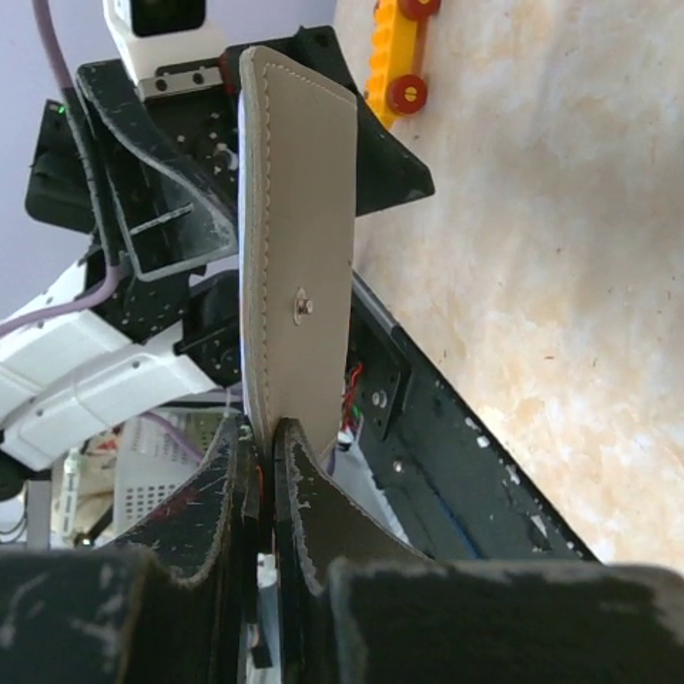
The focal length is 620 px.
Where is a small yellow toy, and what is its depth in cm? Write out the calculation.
Pixel: (398, 39)
Edge pixels: (369, 59), (420, 64)
Span in the image = √((420 − 369)² + (64 − 59)²) = 51 px
Physical span ≈ 3.8 cm
Distance from the camera = focal length × physical span / span in the image = 620 × 3.8 / 51 = 46.2 cm
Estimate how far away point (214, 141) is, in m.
0.318
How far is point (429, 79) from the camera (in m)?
0.438
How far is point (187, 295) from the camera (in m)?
0.428
